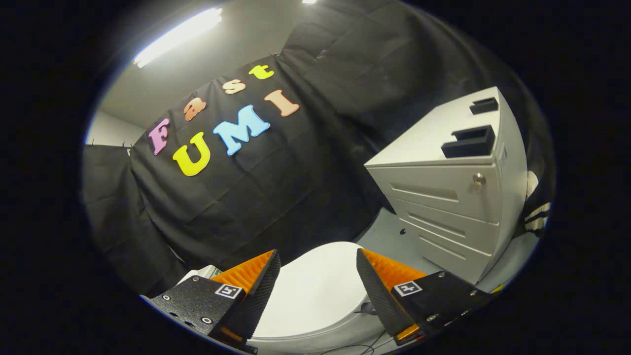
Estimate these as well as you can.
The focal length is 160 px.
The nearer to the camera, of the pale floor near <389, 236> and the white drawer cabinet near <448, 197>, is the white drawer cabinet.
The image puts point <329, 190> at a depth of 1.07 m.
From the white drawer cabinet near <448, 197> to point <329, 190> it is 0.88 m.
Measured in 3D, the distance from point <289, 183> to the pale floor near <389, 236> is 0.74 m.
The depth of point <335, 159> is 1.11 m.
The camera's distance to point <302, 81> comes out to 1.04 m.
